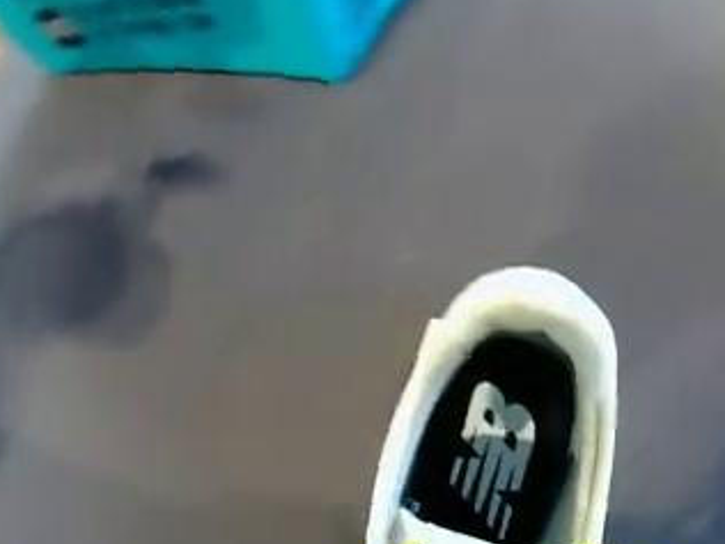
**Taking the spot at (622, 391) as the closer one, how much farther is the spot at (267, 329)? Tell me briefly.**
5.1 cm.

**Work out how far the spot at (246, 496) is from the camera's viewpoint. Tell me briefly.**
Estimated at 23.6 cm.

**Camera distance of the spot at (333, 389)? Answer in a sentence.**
Its depth is about 24.2 cm.

